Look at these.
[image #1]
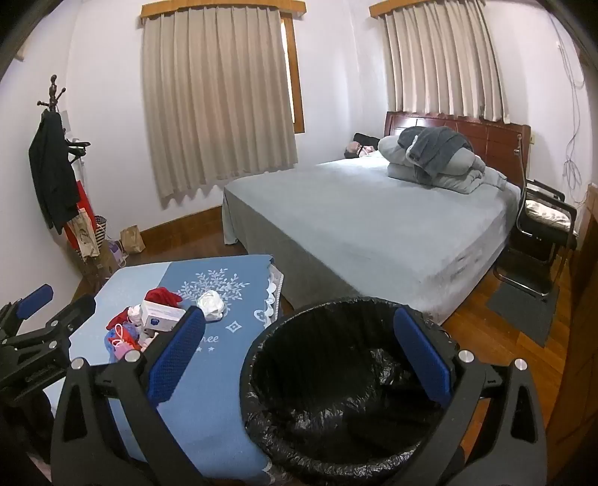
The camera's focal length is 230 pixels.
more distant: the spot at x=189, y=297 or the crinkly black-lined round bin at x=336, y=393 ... The spot at x=189, y=297
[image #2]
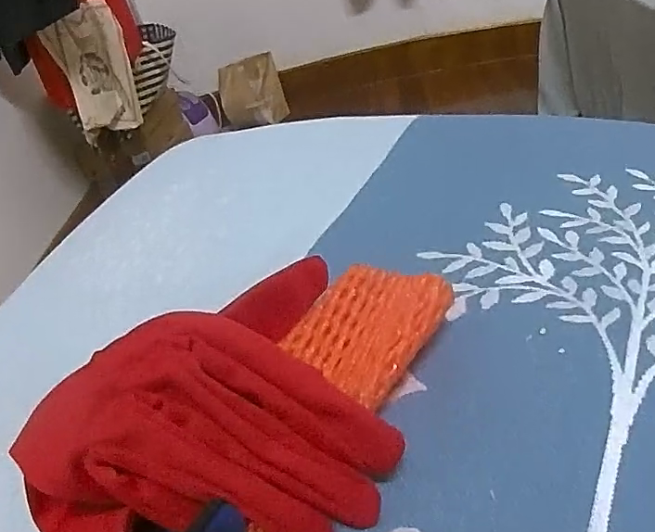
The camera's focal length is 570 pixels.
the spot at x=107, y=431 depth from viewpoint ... 165 millimeters
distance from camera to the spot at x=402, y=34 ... 1970 millimeters
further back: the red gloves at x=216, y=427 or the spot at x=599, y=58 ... The spot at x=599, y=58
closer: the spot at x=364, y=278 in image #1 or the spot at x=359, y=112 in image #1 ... The spot at x=364, y=278 in image #1
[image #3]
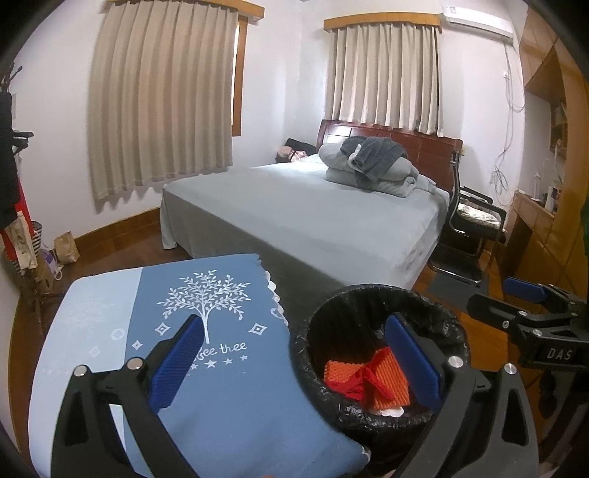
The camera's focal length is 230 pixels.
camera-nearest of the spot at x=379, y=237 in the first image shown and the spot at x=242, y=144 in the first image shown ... The spot at x=379, y=237 in the first image shown
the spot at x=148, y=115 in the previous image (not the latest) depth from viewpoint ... 1615 millimeters
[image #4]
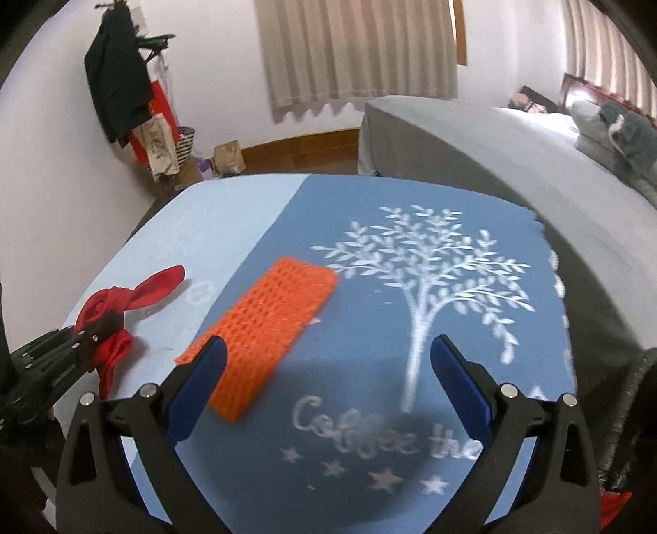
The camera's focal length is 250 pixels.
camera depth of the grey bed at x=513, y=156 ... 513 millimeters
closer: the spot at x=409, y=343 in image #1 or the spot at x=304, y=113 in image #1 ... The spot at x=409, y=343 in image #1
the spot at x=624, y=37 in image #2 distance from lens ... 992 millimeters
